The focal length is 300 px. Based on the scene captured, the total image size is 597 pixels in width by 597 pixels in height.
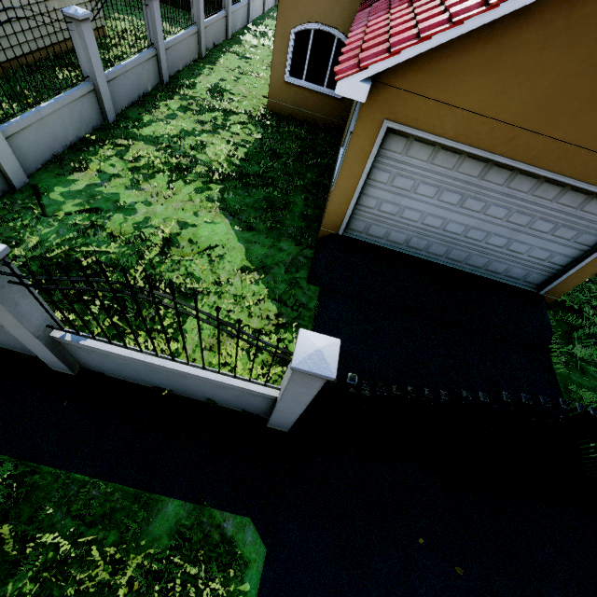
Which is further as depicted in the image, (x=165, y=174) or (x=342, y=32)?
(x=342, y=32)

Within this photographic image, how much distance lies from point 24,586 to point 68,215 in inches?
236

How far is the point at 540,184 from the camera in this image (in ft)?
17.8

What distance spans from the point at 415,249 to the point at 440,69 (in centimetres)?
356

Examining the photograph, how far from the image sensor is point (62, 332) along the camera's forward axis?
3822mm

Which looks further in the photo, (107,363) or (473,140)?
(473,140)

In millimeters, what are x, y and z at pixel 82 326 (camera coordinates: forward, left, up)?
(5008, 3623, -462)

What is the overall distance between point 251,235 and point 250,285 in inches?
57.3

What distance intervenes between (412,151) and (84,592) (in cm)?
776

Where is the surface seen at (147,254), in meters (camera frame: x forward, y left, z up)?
(6.09, 3.08, 0.90)

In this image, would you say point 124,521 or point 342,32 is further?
point 342,32

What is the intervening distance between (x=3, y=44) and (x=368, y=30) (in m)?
10.4

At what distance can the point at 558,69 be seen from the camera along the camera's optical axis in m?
4.13

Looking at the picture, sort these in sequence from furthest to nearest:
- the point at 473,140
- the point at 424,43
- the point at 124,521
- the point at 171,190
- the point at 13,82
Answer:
the point at 13,82
the point at 171,190
the point at 473,140
the point at 424,43
the point at 124,521

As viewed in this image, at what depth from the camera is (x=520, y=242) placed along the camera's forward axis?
6430 millimetres

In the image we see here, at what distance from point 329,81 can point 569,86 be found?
24.6 feet

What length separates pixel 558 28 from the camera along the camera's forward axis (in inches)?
151

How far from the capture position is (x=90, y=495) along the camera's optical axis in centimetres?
383

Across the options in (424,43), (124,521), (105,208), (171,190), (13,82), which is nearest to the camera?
(124,521)

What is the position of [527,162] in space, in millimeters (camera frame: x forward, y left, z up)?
(5105, -3917, 2321)

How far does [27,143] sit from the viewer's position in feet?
21.1

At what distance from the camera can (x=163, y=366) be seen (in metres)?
3.84

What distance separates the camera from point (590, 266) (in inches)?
253
